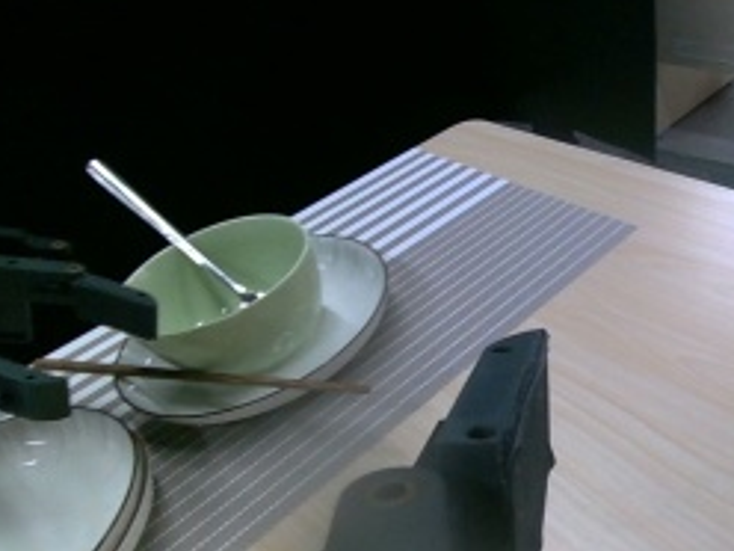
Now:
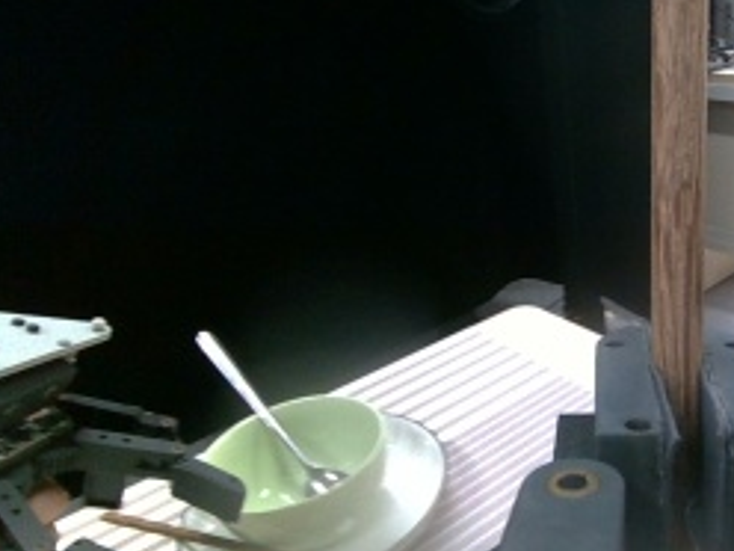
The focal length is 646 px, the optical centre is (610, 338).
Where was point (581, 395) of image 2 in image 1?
[535, 198]
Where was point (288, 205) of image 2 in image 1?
[214, 57]
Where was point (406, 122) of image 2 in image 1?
out of view
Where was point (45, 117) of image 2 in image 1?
out of view
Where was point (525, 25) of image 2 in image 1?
out of view
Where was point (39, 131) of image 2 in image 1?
out of view
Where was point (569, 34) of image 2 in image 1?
out of view
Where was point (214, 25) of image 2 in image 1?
out of view
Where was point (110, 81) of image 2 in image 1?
out of view
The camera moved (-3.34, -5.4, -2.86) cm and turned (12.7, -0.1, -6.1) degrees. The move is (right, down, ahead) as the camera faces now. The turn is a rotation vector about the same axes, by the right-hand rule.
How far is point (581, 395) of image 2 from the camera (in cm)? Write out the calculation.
Match in image 1: (535, 198)
Lens distortion: small
Without the rotation = (535, 198) rotated by (-12.7, 0.1, 6.1) degrees = (545, 336)
Shift in y = 336 - 395 = -59 px
Pixels from centre = 336 - 338 = -2 px
Depth = (focal length · move down - pixels from centre · move ahead) / shift = (646 · (-5.4) - (-2) · (-2.86)) / (-59) = (-3488.4 - 5.72) / (-59) = -3494.12 / (-59) = 59.2 cm
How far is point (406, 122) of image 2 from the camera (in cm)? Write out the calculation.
Match in image 1: out of view, so can't triangulate
Depth ≈ 153.8 cm
